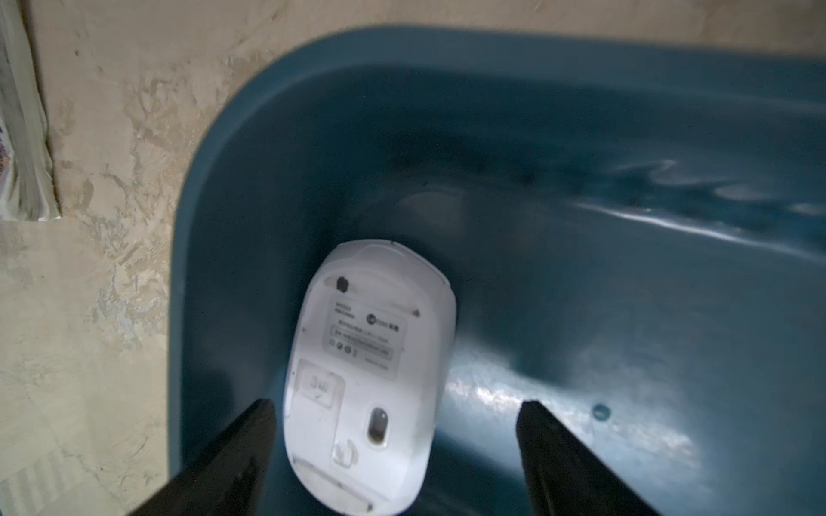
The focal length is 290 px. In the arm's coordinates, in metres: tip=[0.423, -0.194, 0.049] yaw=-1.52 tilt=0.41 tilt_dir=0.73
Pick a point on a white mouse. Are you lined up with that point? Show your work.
White mouse: pixel (371, 371)
Going straight down, the gripper lands at: (400, 414)
Offset right in the image: about -0.007 m
Offset up in the image: about 0.016 m
Image right, in the arm's axes = (cos(yaw), sin(yaw)) = (cos(-1.52), sin(-1.52)) = (0.051, -0.999)
Image up, in the arm's axes = (-sin(yaw), cos(yaw)) = (0.999, 0.051)
Move = offset right * image right + offset up * image up = -0.007 * (0.051, -0.999) + 0.016 * (0.999, 0.051) = (0.016, 0.008) m
Goal = tip + move = (0.423, -0.194) + (0.016, 0.008) = (0.439, -0.186) m
Length of the move = sqrt(0.016^2 + 0.008^2) = 0.018 m
Lined up (within 0.02 m)? 0.018 < 0.02, so yes
